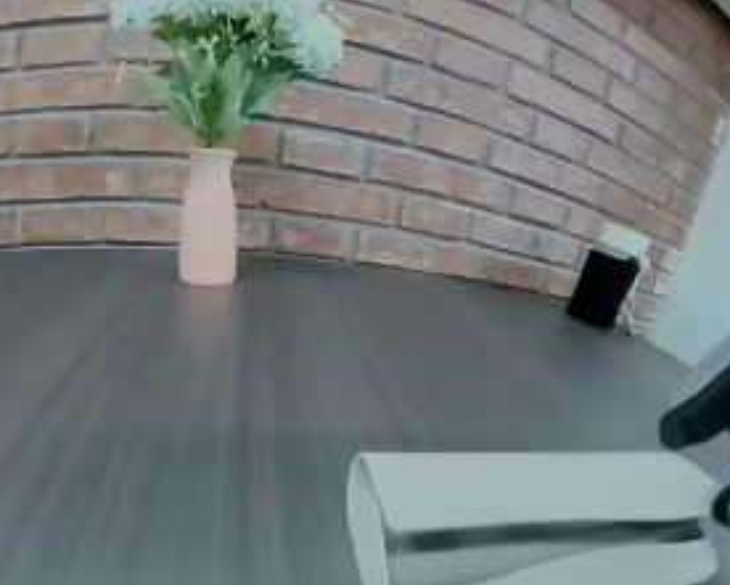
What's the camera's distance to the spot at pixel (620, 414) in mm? 278 millimetres
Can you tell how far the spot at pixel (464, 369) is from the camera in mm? 306 millimetres
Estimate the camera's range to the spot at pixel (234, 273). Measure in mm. 431 millimetres
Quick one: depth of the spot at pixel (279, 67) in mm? 327 millimetres
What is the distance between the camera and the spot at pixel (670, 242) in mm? 747 millimetres
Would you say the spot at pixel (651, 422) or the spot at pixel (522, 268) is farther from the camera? the spot at pixel (522, 268)
